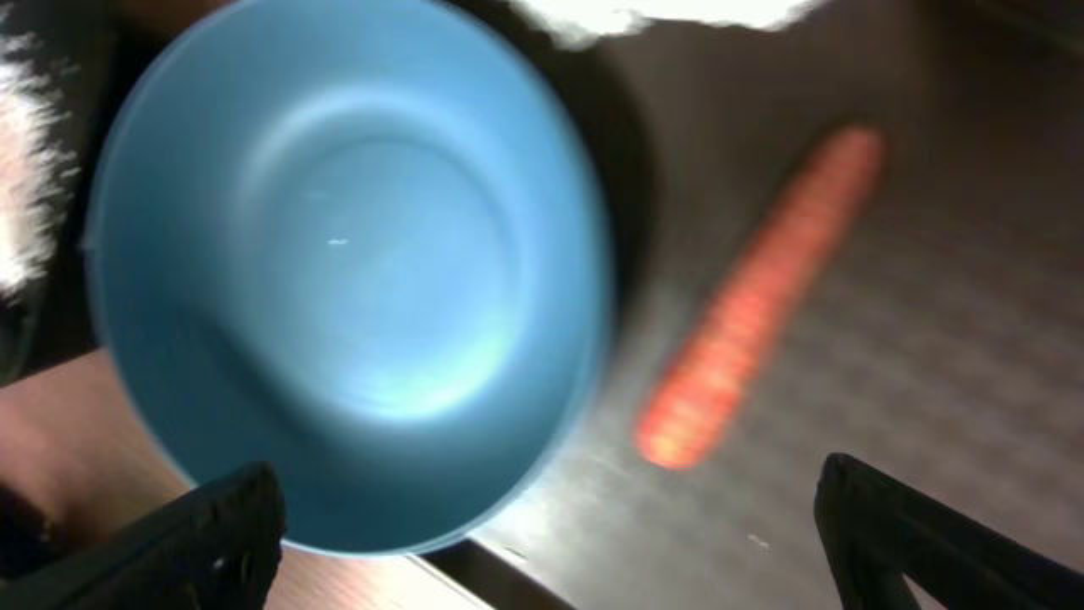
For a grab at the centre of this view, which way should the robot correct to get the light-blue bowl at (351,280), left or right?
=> left
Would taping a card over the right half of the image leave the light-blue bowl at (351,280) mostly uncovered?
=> yes
